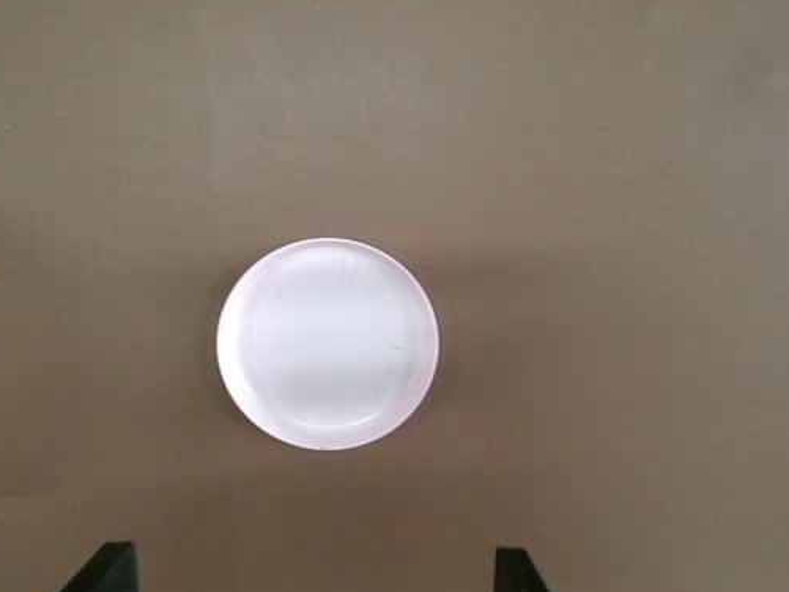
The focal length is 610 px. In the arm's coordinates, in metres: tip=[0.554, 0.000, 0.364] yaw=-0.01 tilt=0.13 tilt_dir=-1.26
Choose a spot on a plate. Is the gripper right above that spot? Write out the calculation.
Plate: at (328, 328)
Spot straight below the gripper: (326, 309)
Error right in the image ≈ 0.001 m
Error up in the image ≈ -0.016 m
Image right, in the arm's axes = (cos(yaw), sin(yaw)) = (cos(-0.01), sin(-0.01)) = (1.000, -0.010)
Image up, in the arm's axes = (-sin(yaw), cos(yaw)) = (0.010, 1.000)
Move = error right × image right + error up × image up = 0.001 × (1.000, -0.010) + (-0.016) × (0.010, 1.000) = (0.001, -0.016) m
Target = tip + move = (0.554, 0.000) + (0.001, -0.016) = (0.555, -0.016) m
Distance to move = √(0.001² + (-0.016)²) = 0.016 m
Lined up (within 0.02 m)? 0.016 < 0.02, so yes
